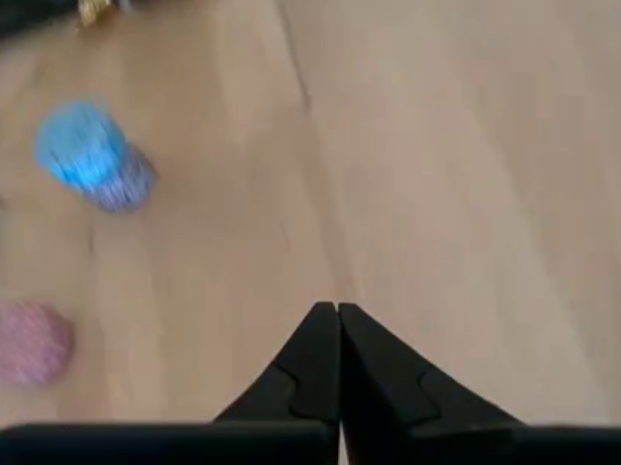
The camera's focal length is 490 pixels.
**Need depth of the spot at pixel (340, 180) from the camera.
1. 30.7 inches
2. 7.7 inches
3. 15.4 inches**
3

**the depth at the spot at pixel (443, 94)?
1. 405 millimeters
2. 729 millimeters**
1

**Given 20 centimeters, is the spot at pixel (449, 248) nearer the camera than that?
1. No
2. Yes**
1

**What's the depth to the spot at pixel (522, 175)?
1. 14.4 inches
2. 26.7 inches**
1

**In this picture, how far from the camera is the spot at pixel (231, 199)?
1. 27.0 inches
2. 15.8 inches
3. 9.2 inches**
2

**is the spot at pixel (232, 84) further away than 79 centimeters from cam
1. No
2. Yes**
1

